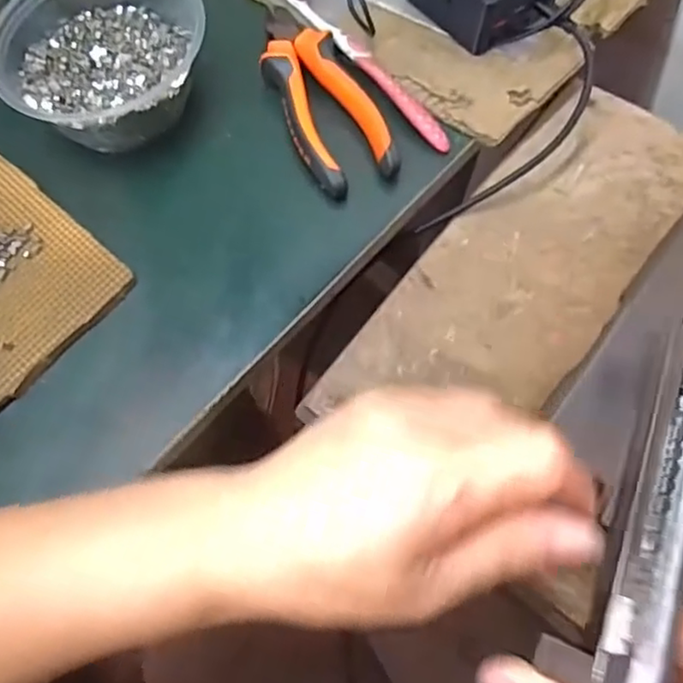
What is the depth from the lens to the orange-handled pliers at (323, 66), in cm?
42.5
